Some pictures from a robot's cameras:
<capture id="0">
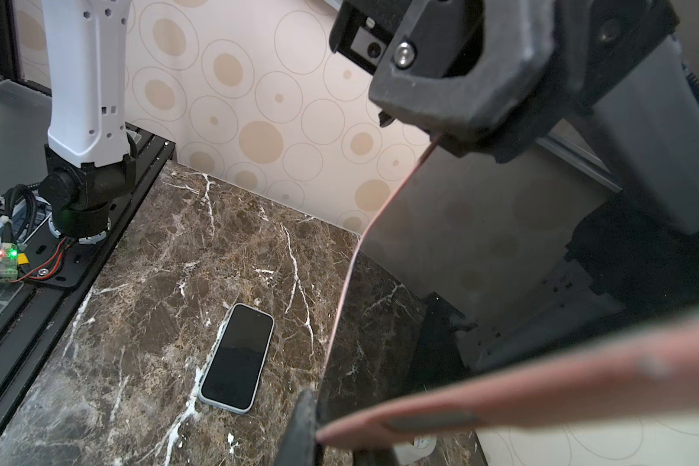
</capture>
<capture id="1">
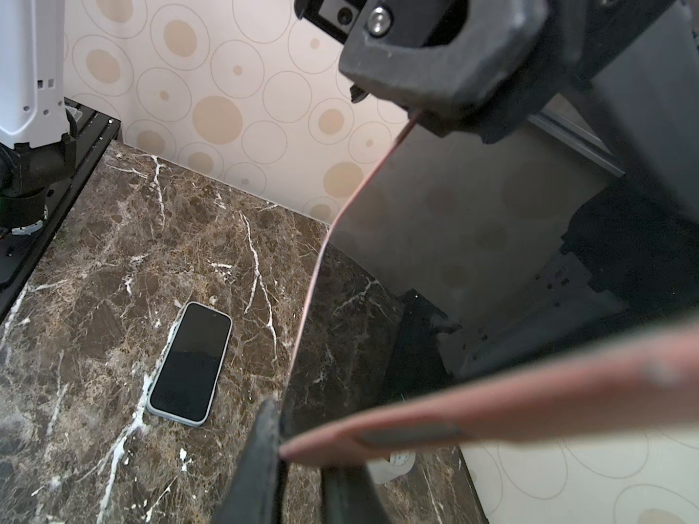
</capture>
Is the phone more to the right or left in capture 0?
left
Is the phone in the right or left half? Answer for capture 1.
left
